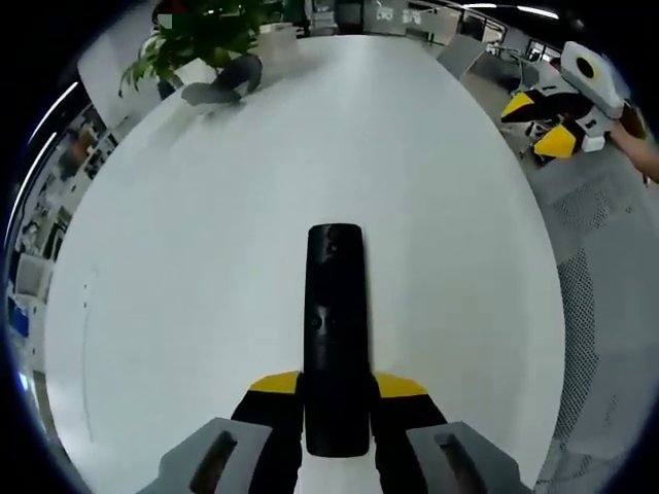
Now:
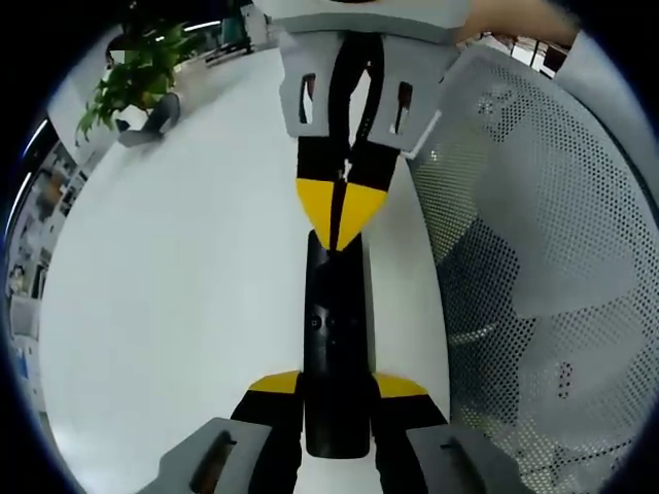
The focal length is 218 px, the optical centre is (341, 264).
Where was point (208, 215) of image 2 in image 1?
[373, 221]
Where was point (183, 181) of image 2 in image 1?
[306, 161]
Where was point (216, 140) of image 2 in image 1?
[338, 121]
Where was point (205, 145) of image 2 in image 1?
[322, 123]
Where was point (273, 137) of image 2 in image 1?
[420, 141]
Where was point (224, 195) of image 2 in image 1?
[389, 198]
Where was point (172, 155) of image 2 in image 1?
[266, 124]
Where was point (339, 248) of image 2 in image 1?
moved
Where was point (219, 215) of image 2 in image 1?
[392, 225]
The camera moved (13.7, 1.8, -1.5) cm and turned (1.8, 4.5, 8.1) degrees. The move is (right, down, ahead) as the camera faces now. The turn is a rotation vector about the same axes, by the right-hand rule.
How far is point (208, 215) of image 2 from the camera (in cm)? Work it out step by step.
Match in image 1: (373, 221)
Lens distortion: too large to triangulate
Depth ≈ 18.1 cm
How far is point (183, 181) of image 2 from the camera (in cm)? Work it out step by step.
Match in image 1: (306, 161)
Lens distortion: too large to triangulate
Depth ≈ 21.0 cm
